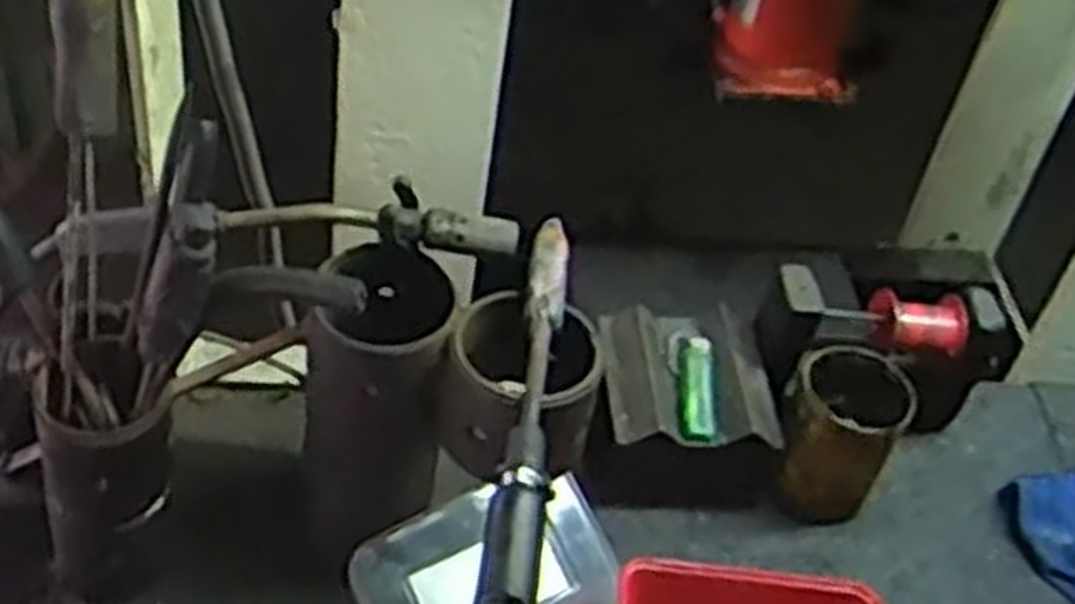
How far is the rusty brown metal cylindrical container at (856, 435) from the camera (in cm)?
91.2
